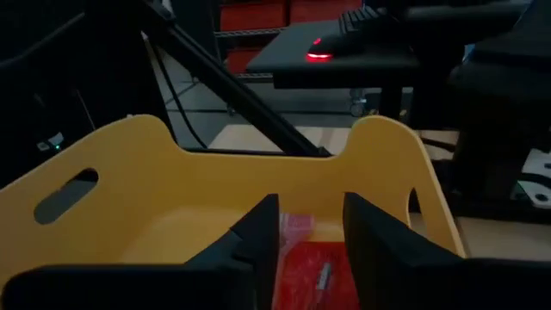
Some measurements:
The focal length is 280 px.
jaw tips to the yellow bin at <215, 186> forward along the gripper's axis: 17 cm.
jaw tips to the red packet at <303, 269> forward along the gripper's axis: 9 cm.
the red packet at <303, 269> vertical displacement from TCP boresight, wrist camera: Down: 12 cm.
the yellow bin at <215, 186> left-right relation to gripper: Left.
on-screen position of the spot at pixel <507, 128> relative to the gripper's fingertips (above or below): Above.
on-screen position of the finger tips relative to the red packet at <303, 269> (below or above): Above.
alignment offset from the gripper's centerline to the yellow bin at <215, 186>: Left: 8 cm, down: 8 cm.
